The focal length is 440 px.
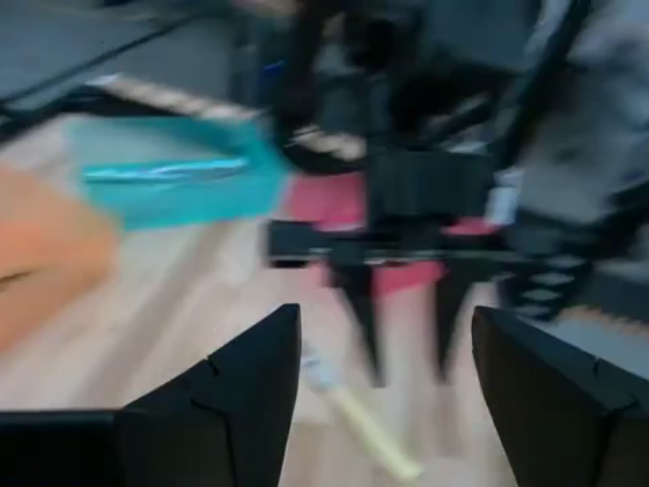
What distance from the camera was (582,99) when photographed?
3.683 metres

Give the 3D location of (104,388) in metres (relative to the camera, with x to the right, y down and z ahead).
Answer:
(-0.189, 0.125, 0.383)

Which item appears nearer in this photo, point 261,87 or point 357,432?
point 357,432

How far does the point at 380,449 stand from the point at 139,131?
1.805ft

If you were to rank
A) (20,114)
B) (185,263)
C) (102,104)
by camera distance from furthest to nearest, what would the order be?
(102,104) > (20,114) > (185,263)

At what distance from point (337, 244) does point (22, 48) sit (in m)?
3.484

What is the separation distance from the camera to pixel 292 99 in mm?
669

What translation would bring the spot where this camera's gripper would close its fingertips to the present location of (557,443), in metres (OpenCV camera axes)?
(0.022, 0.012, -0.040)

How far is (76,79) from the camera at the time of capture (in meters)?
2.696

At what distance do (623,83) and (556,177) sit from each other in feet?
3.684

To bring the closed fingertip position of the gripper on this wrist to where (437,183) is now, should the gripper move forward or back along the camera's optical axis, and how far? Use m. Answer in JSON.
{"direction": "forward", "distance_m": 0.133}

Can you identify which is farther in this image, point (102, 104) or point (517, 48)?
point (102, 104)

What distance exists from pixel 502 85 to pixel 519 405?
7.72 inches

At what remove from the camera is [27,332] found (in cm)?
41.1

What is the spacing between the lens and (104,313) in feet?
1.461

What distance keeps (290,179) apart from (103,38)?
3.315 m

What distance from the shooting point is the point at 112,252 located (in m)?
0.475

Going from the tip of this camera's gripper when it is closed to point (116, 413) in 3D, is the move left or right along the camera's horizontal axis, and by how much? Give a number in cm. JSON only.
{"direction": "left", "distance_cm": 3.3}

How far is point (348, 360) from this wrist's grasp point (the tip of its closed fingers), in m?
0.364

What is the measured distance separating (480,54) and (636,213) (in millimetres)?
610

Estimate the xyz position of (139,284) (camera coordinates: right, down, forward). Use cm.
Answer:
(-19.9, 4.5, 48.3)

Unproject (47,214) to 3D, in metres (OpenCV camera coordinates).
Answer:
(-0.306, -0.032, 0.498)

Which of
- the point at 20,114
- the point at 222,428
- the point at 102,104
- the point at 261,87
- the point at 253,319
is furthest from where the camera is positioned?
the point at 261,87

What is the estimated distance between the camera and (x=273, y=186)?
60.2cm

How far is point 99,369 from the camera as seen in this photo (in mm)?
396

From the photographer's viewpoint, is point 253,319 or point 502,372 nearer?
point 502,372

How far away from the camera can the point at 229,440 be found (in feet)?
0.199
